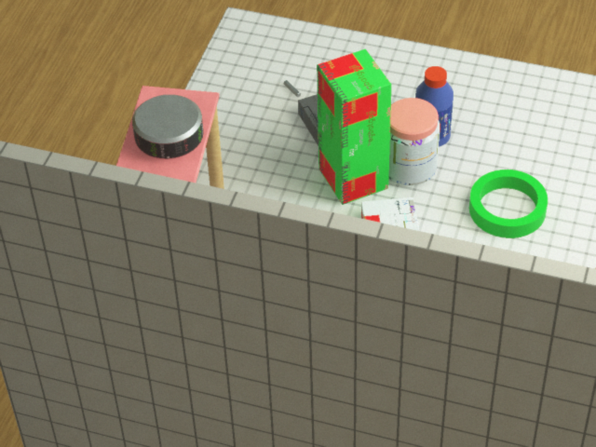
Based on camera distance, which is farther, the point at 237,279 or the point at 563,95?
the point at 563,95

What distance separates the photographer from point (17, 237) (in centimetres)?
152.3

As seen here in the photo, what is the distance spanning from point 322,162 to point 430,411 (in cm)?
55.6

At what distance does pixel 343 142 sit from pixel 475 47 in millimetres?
1643

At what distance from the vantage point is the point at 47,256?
153.1 cm

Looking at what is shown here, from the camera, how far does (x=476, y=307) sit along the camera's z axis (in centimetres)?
138.0

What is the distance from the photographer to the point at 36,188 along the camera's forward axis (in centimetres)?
145.2

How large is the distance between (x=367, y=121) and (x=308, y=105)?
0.202 meters

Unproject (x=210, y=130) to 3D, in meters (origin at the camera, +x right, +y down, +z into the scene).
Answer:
(-0.111, -0.118, 1.892)

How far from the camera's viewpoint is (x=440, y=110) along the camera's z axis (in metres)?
1.995

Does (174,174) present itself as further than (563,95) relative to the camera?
No

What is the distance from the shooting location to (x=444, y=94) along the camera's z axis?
198.6cm

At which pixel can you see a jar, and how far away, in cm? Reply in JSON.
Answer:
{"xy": [413, 142], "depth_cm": 193.7}

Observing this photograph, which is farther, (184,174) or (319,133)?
(319,133)

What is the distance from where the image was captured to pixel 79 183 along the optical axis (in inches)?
56.13

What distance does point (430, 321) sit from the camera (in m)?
1.417

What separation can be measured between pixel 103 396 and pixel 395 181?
52.7 cm

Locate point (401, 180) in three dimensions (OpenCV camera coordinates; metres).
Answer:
(0.139, -0.058, 1.989)
